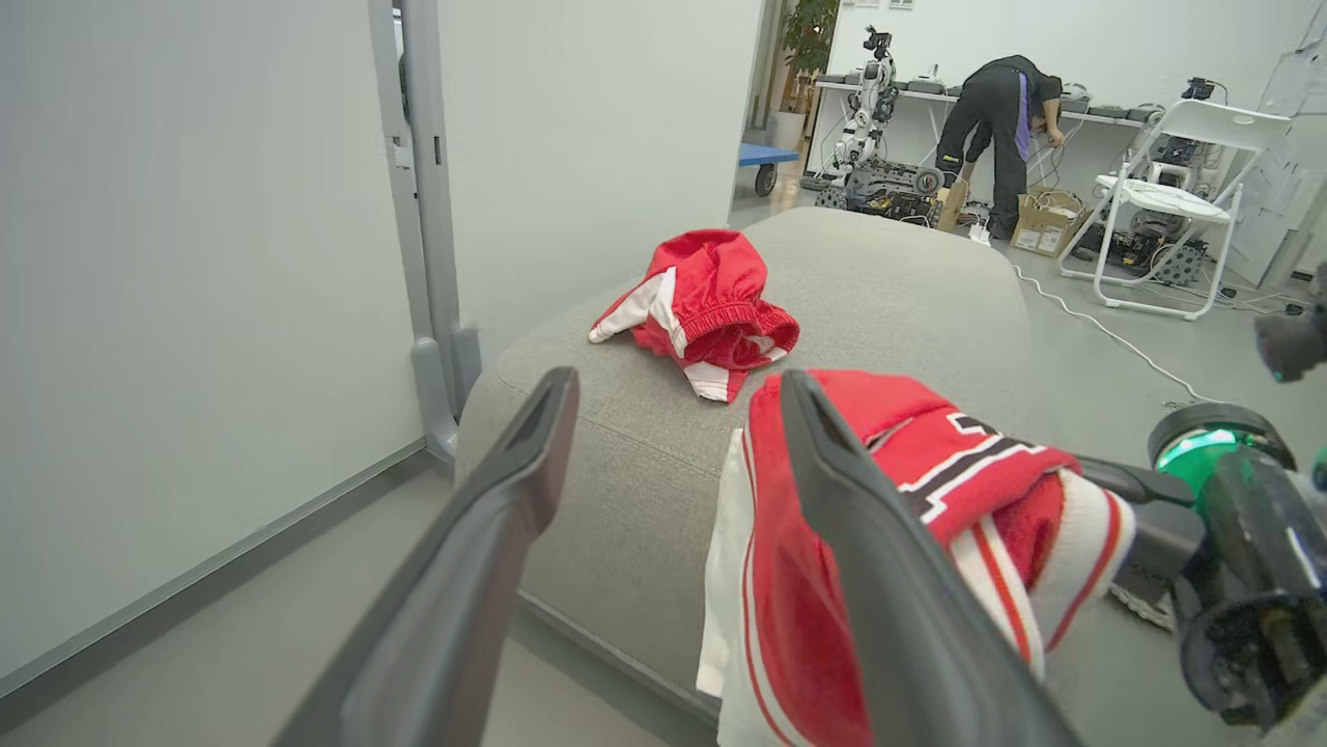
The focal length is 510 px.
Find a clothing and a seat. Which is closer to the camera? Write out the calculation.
Clothing: at (698, 314), depth ≈ 39.2 cm
Seat: at (1209, 122), depth ≈ 154.8 cm
Compare the depths: 39.2 < 154.8
Closer to the camera: clothing
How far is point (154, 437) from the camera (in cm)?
45.2
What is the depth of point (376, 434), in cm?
67.1
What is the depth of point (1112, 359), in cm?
142.7
